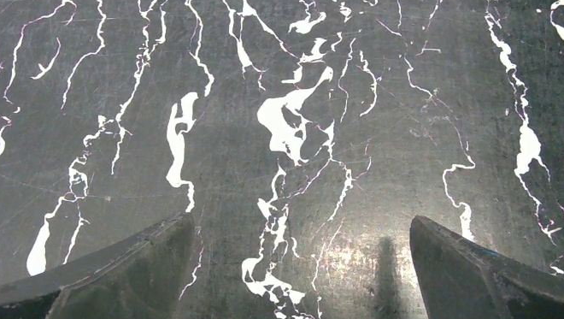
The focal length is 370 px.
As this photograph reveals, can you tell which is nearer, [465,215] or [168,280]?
[168,280]

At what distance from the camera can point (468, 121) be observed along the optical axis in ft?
0.612

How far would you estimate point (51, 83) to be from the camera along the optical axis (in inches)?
8.17

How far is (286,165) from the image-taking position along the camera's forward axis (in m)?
0.184

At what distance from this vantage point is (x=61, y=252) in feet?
0.570

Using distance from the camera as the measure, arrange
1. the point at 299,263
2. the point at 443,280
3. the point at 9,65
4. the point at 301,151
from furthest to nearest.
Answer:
the point at 9,65 → the point at 301,151 → the point at 299,263 → the point at 443,280

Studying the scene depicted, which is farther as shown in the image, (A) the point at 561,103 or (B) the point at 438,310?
(A) the point at 561,103

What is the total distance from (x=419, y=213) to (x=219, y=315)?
0.336 ft

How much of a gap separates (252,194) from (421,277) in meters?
0.085

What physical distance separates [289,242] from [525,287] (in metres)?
0.109

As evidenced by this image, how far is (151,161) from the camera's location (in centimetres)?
18.8

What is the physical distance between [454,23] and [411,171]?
0.316 ft

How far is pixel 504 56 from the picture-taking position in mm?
200

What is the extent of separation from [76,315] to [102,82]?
6.23 inches

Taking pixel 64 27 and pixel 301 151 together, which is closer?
pixel 301 151

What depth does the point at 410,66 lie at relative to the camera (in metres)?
0.201

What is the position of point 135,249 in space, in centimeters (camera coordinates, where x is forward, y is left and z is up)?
(10.4, 4.1, -2.5)

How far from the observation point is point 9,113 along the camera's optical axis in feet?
0.662

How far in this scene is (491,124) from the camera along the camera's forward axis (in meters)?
0.186

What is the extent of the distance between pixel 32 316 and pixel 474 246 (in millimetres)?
107

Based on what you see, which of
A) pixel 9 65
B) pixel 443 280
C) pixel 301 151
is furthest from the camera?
pixel 9 65

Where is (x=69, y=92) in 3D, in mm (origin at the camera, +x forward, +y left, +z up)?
(205, 112, 35)

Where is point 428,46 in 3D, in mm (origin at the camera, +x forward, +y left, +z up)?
(205, -82, 63)
